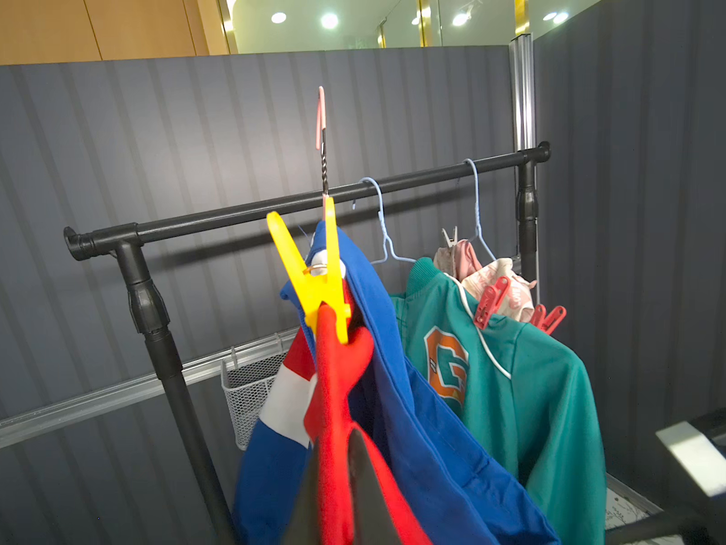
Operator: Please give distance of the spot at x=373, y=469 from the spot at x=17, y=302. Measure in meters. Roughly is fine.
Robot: It's about 0.62 m.
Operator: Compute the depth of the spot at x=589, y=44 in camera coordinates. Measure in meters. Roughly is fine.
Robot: The camera is 0.63 m from the spot at x=589, y=44.
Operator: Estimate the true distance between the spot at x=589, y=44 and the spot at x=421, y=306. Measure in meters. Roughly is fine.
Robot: roughly 0.64 m
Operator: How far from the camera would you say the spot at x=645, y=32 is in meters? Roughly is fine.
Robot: I'd say 0.56 m.
